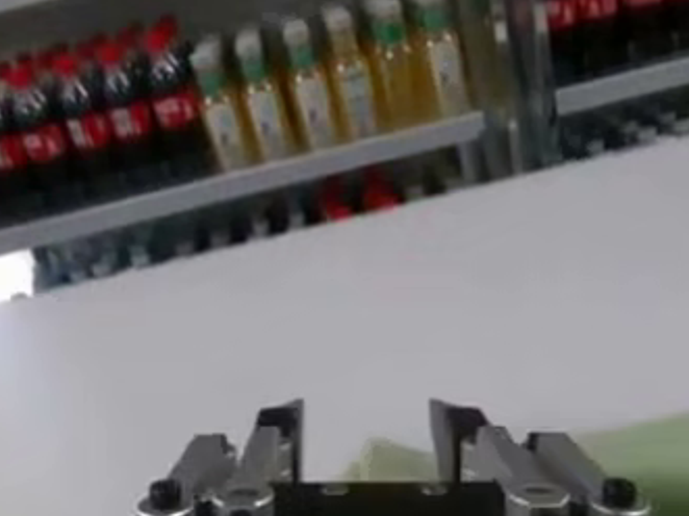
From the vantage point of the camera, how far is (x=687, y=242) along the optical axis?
0.428 metres

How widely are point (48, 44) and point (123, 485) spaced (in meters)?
1.201

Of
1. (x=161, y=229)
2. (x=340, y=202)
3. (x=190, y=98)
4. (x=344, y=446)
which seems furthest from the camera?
(x=161, y=229)

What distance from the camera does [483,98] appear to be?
105.7 centimetres

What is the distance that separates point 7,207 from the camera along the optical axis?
3.596ft

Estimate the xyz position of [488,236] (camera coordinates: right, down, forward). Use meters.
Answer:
(0.103, -0.016, 0.497)

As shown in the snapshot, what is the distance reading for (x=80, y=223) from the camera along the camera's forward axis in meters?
1.085

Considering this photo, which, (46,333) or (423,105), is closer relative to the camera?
(46,333)

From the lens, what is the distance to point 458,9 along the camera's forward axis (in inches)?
41.50

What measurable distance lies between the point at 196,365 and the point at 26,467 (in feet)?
0.358

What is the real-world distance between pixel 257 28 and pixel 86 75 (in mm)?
286

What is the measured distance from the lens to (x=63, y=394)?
425 millimetres

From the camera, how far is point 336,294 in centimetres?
46.7

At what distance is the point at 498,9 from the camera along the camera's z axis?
95.2 cm

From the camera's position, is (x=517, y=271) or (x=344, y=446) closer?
(x=344, y=446)

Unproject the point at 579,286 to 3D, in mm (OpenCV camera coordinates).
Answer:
(139, 16, 408)

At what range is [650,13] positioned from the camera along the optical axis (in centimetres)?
107.6

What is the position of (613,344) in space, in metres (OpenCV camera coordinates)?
(0.136, 0.044, 0.351)

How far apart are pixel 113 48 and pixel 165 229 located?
0.401 metres

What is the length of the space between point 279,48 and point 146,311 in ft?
2.267

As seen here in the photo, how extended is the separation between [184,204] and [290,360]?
741mm

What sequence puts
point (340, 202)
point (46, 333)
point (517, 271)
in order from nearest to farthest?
1. point (517, 271)
2. point (46, 333)
3. point (340, 202)

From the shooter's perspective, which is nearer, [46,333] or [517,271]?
[517,271]
